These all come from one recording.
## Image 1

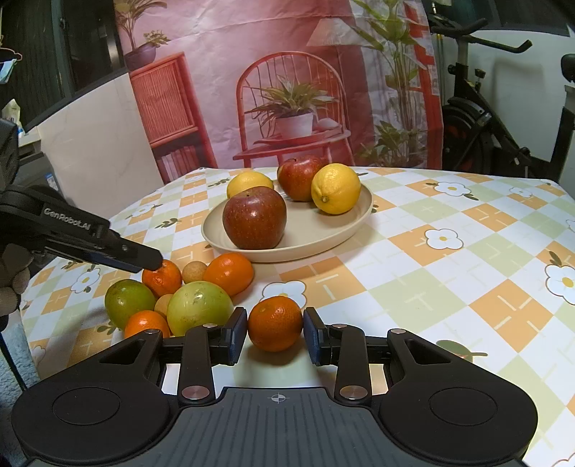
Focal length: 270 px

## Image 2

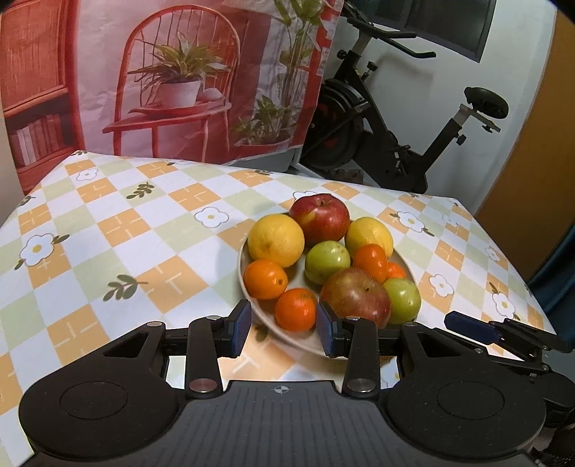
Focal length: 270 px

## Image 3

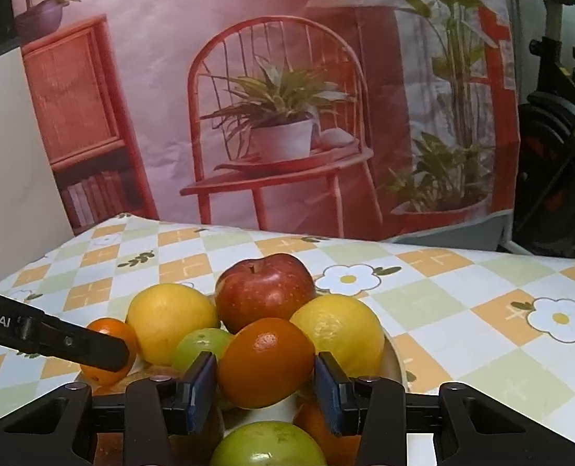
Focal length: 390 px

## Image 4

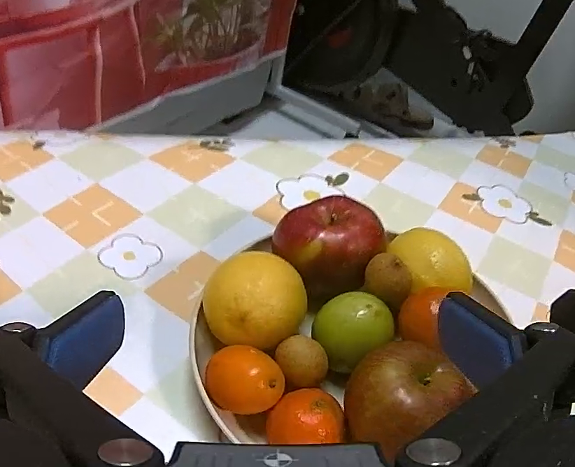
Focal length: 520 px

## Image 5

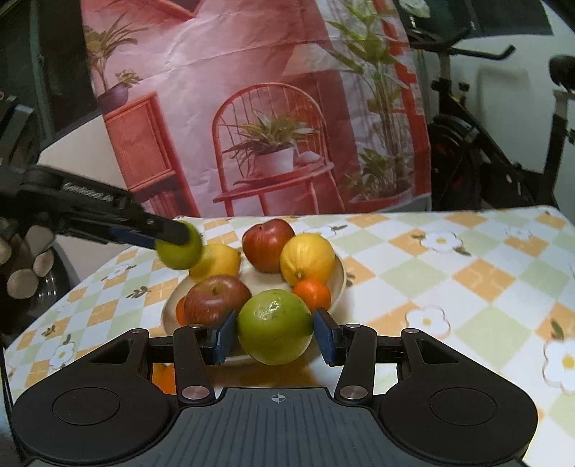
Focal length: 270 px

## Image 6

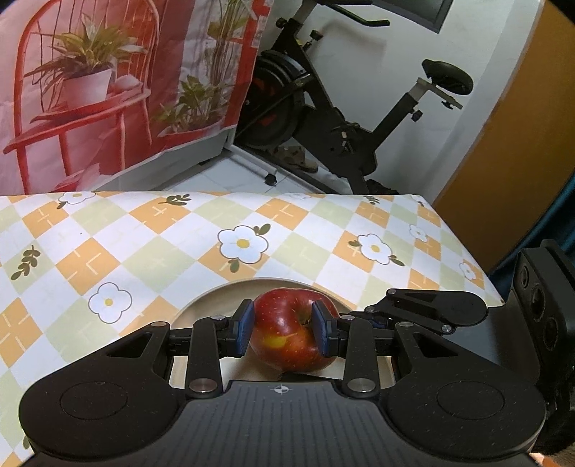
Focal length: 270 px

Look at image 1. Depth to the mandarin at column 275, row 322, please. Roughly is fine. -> 13 cm
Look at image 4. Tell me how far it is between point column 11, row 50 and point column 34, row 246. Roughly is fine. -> 54 cm
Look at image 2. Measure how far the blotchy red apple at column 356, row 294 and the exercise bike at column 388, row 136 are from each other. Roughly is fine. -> 97 cm
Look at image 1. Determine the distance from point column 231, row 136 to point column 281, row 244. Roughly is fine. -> 74 cm
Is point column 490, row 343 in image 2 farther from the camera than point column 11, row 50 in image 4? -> no
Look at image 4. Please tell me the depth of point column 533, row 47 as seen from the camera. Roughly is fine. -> 104 cm
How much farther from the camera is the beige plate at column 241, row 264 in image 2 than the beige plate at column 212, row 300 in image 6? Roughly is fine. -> 4 cm
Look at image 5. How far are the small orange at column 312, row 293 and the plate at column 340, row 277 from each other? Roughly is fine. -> 4 cm
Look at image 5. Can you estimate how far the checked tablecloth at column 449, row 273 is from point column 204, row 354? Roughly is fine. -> 25 cm
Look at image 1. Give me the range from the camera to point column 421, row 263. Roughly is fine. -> 20 cm
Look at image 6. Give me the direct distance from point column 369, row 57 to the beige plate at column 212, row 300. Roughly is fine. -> 132 cm
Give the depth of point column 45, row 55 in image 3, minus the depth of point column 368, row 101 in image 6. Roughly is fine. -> -49 cm
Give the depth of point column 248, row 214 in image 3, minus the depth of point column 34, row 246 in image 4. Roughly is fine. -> 57 cm
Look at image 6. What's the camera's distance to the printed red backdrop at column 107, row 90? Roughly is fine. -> 50 cm
